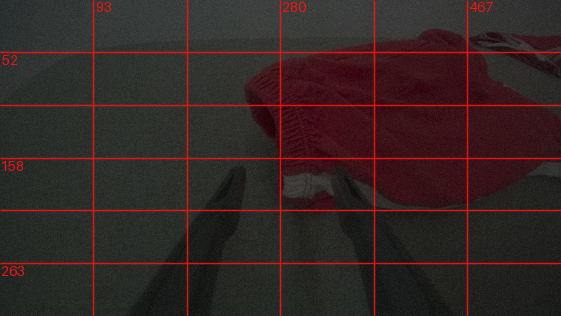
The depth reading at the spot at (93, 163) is 17 cm.
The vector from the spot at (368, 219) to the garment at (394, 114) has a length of 14 cm.
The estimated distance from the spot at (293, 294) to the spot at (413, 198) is 10 cm.
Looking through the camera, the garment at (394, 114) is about 18 cm away.
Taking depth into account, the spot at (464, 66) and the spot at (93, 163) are 37 cm apart.
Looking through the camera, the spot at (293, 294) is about 12 cm away.
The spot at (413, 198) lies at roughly 14 cm from the camera.
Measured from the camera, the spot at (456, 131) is 20 cm away.
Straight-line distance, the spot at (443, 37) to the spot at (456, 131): 15 cm.
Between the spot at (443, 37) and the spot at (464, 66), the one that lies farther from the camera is the spot at (443, 37).
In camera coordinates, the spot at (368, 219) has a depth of 8 cm.
